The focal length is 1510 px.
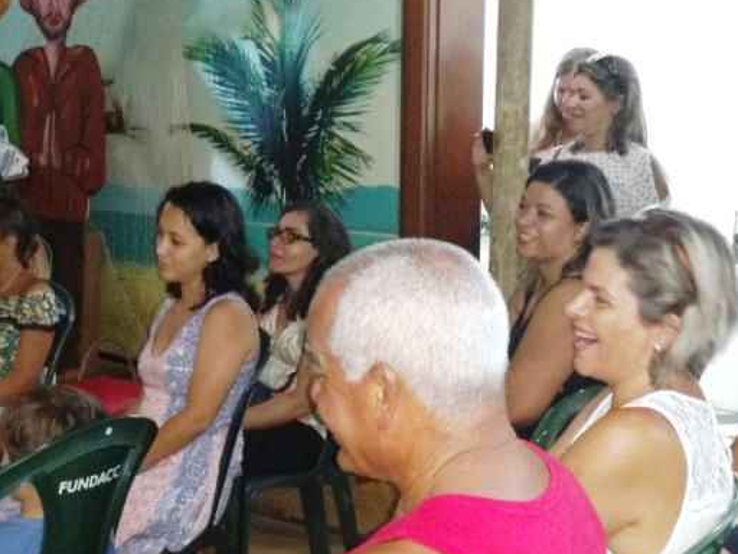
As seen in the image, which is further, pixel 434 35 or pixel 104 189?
pixel 104 189

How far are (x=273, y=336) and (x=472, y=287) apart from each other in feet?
8.98

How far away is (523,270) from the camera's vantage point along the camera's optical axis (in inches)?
156

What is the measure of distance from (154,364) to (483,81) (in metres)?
3.17

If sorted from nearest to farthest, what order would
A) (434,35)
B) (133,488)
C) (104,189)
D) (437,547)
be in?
(437,547)
(133,488)
(434,35)
(104,189)

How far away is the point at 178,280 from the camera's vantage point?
142 inches

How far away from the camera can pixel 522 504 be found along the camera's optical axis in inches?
60.1

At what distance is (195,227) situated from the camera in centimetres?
354

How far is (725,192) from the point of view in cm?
720

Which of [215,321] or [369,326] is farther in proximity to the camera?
[215,321]

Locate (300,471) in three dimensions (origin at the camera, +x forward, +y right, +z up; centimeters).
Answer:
(407, -19, -52)

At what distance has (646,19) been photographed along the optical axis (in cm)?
735

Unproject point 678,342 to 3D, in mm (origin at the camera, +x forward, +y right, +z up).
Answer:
(2581, 517, -111)

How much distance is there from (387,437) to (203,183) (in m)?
2.05

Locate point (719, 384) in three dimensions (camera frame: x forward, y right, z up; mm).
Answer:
(7133, 1619, -499)

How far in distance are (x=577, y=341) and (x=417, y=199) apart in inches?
145

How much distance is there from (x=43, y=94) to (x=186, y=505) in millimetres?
4242

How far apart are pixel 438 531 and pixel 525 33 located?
116 inches

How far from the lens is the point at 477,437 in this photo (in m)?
1.60

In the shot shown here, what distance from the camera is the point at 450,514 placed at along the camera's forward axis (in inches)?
58.6

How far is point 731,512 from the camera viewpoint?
86.8 inches

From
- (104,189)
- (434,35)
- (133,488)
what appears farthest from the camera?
(104,189)
